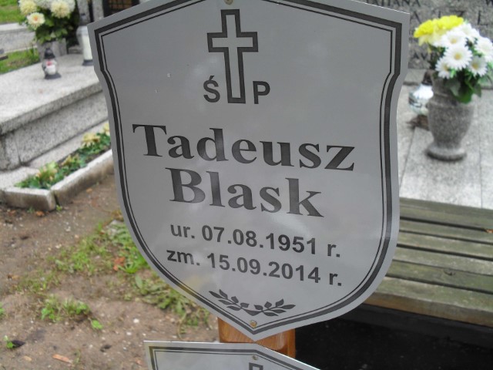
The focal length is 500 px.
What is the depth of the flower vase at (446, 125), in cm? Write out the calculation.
Opposite edges: (442, 80), (428, 156)
Real span ≈ 23.9 cm
Span in pixels = √((442 − 428)² + (156 − 80)²) = 77 px
Distance = focal length × real span / span in pixels = 500 × 23.9 / 77 = 155.2 cm
